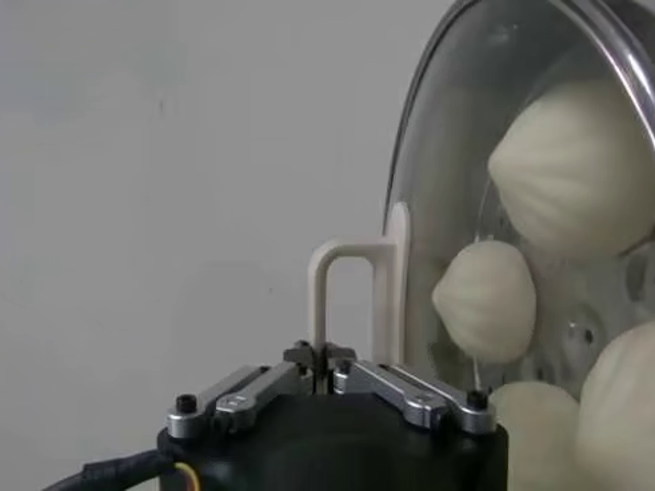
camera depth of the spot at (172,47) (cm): 50.7
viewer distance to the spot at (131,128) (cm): 51.5
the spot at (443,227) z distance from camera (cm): 31.7
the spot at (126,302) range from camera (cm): 54.1
